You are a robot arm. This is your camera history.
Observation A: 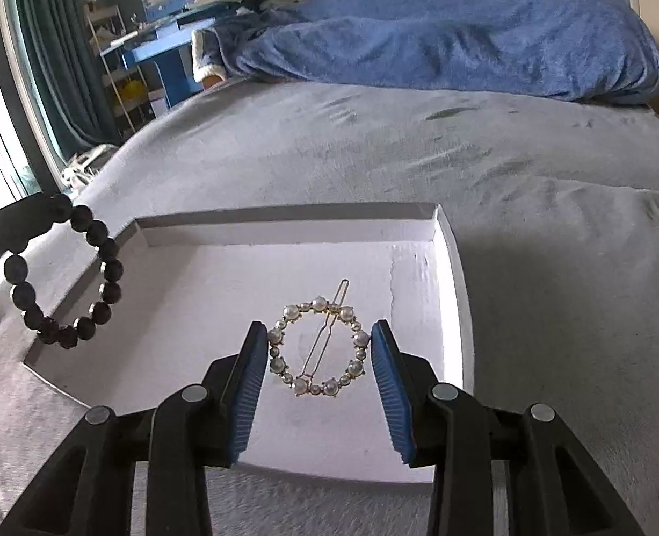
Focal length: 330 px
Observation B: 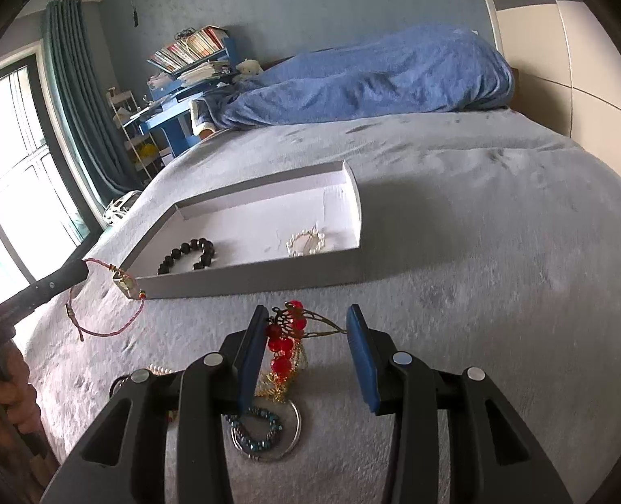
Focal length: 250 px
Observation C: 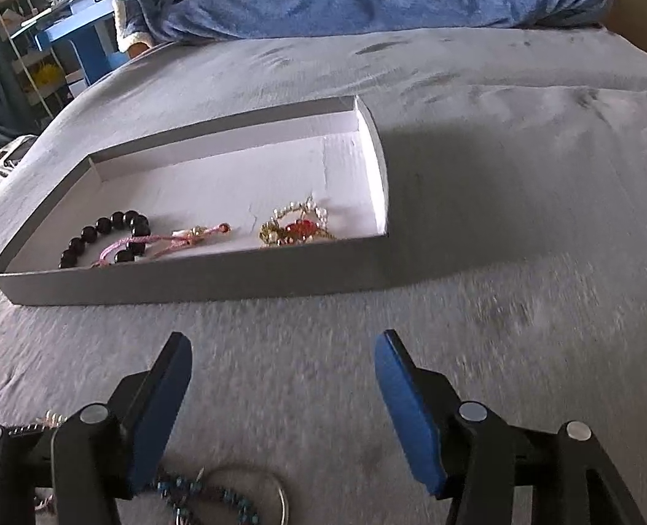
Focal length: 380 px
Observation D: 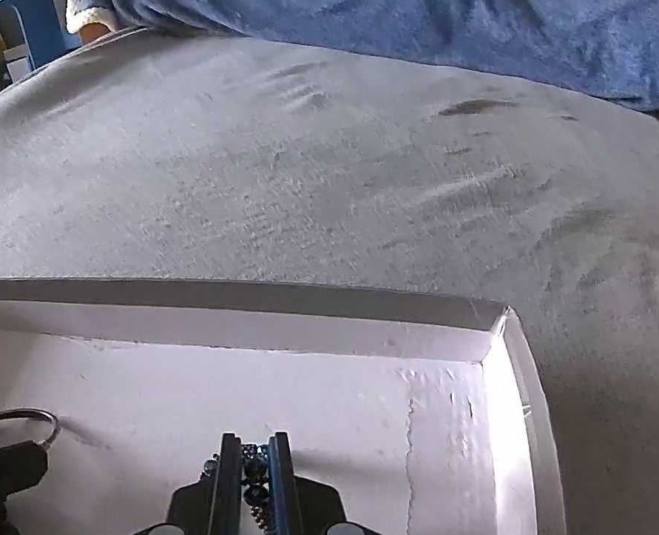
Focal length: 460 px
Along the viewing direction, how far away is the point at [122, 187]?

0.318 m

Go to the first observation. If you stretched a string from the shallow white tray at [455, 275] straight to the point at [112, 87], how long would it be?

2.244 m

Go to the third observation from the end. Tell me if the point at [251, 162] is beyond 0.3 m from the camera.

yes

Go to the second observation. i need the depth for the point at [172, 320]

0.212 m

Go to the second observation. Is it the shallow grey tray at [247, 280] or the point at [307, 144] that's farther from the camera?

the point at [307, 144]

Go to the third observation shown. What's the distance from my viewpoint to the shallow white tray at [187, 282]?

0.194 m

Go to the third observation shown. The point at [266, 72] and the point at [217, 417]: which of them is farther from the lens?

the point at [266, 72]

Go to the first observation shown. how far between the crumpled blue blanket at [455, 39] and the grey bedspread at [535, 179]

0.571 m

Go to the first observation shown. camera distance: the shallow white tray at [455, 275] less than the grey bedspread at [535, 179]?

yes

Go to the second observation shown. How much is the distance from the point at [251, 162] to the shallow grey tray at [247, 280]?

0.426 m

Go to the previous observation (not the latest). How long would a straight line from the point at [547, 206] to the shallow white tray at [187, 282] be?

0.231 m

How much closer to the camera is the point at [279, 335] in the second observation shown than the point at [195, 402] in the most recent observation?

0.053 m

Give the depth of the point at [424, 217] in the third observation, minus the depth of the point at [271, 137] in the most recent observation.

-0.141 m

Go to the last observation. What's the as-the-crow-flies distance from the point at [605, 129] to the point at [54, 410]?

0.594 m

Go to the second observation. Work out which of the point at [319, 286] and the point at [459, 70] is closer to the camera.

the point at [319, 286]

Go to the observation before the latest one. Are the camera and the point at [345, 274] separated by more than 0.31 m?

no

